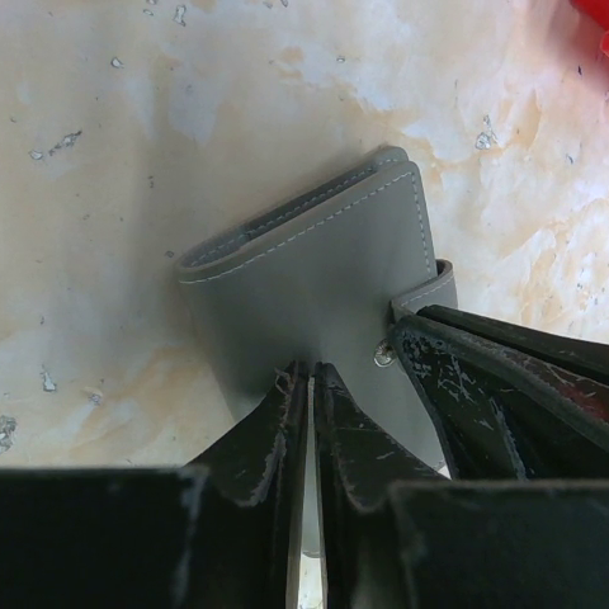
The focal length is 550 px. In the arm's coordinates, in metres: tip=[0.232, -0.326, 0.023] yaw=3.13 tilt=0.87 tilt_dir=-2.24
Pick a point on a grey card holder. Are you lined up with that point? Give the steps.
Grey card holder: at (300, 282)
Spot straight below the gripper: (277, 362)
Gap right in the image: about -0.004 m
Gap up in the image: about 0.026 m
Image right, in the arm's axes = (cos(yaw), sin(yaw)) = (cos(3.13), sin(3.13)) = (-1.000, 0.012)
Image up, in the arm's axes = (-sin(yaw), cos(yaw)) = (-0.012, -1.000)
Move = gap right * image right + gap up * image up = -0.004 * (-1.000, 0.012) + 0.026 * (-0.012, -1.000) = (0.004, -0.026) m
Target = tip + move = (0.232, -0.326) + (0.004, -0.026) = (0.236, -0.352) m
Length of the move = sqrt(0.004^2 + (-0.026)^2) = 0.026 m
Lined up (within 0.02 m)? 0.026 >= 0.02, so no
